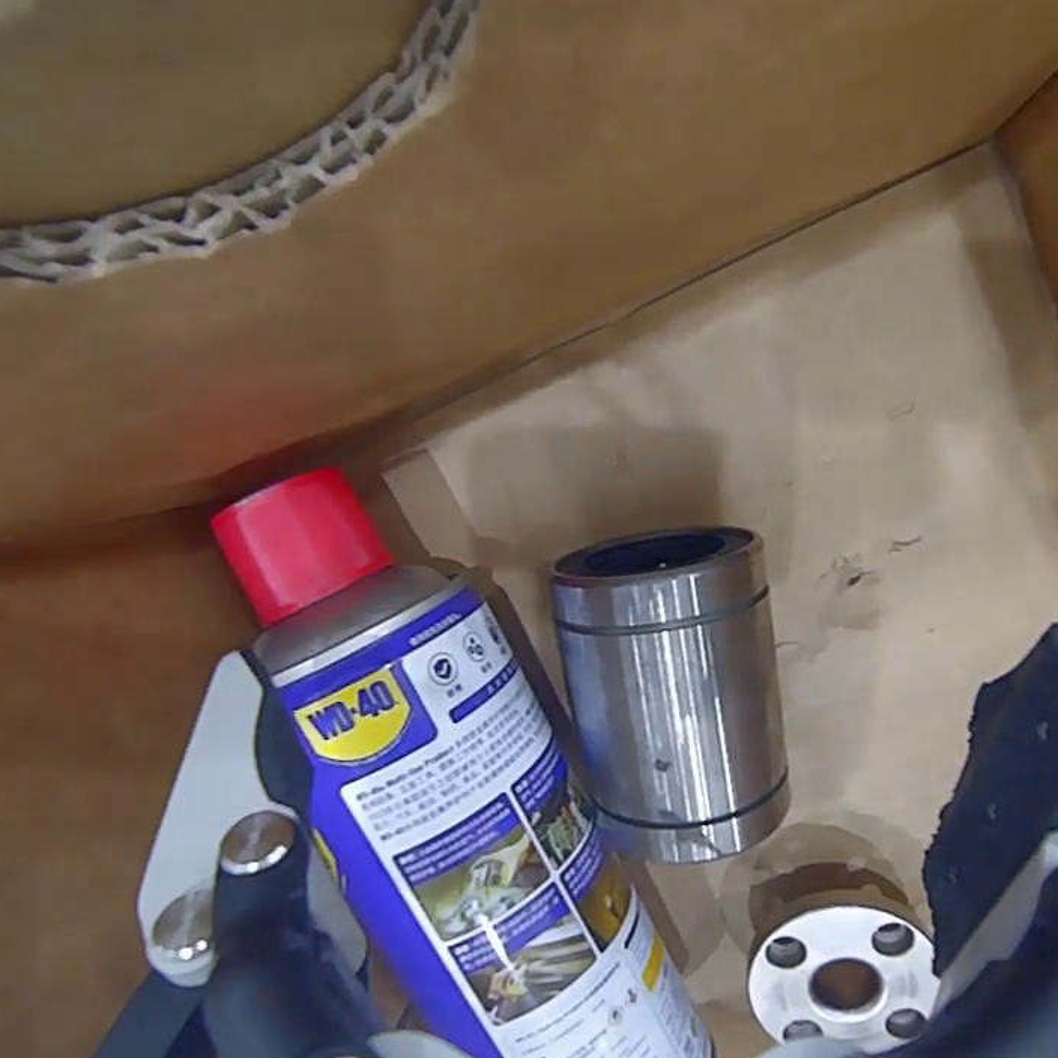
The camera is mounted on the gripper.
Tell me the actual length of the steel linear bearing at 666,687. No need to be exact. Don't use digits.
three inches
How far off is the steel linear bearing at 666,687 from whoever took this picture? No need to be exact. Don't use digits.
six inches
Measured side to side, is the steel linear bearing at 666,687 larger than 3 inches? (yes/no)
no
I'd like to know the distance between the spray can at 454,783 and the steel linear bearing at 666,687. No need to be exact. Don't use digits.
two inches
